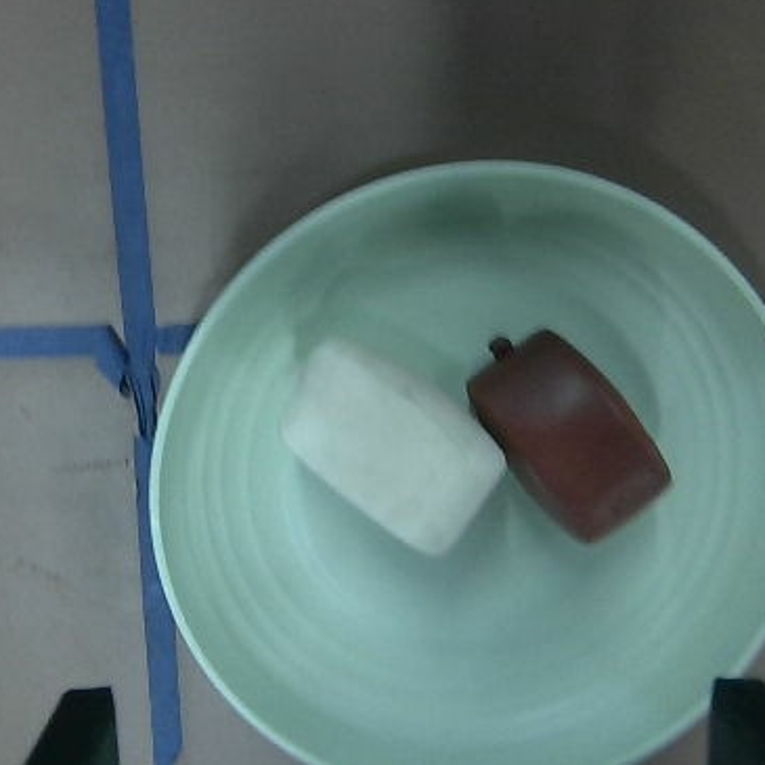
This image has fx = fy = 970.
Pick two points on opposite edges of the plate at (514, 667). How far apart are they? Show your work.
Real span ≈ 19.8 cm
Edge pixels: (246, 718), (715, 250)
Span in the image = sqrt((715 - 246)^2 + (718 - 250)^2) = 663 px
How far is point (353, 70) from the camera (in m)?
0.28
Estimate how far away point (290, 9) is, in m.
0.28
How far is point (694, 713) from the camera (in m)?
0.31
